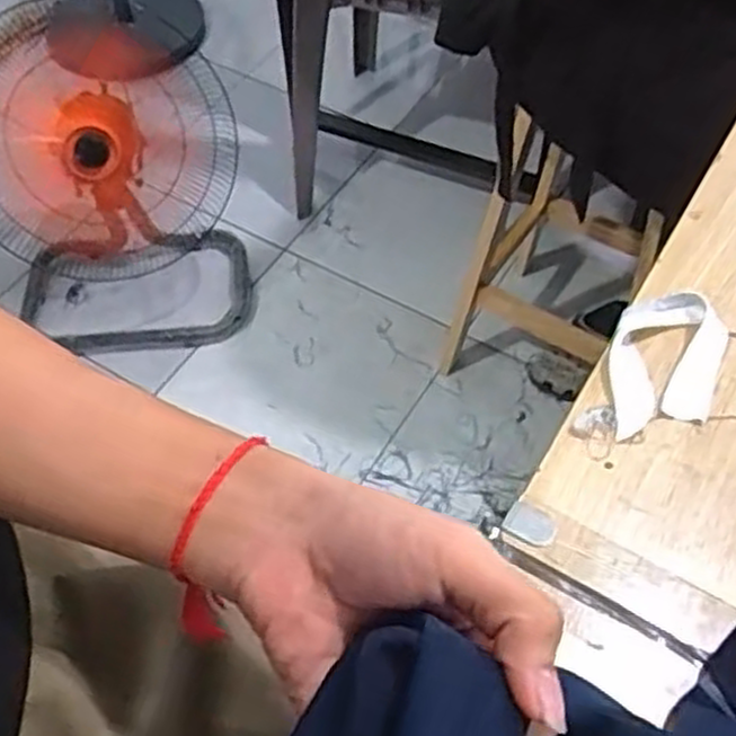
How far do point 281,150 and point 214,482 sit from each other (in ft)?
5.421

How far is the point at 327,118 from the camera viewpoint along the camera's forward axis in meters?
1.854

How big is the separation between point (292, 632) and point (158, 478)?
83mm

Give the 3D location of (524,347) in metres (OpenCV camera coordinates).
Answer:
(0.286, -0.037, 1.541)

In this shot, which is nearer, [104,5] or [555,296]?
[555,296]

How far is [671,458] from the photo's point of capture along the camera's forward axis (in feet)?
1.667

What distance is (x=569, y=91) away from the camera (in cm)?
89.8

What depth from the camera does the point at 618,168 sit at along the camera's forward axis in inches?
37.07

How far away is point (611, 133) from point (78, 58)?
1.668 meters

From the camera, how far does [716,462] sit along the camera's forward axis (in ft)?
1.664

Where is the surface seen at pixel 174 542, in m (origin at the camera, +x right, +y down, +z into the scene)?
(-0.076, 0.069, 0.332)

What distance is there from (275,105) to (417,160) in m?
0.381

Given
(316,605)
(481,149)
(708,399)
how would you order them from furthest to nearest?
(481,149), (708,399), (316,605)

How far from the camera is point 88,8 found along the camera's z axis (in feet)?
6.989

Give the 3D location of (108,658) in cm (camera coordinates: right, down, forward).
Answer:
(-13.0, 14.5, 42.3)

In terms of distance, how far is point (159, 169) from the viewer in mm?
1780

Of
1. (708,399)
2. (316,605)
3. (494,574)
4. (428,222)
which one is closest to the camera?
(494,574)

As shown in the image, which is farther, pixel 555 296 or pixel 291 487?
pixel 555 296

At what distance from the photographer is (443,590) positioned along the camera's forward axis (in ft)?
0.936

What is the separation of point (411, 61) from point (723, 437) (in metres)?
1.937

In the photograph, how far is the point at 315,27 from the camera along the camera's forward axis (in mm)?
1582

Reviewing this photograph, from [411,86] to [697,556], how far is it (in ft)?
6.594
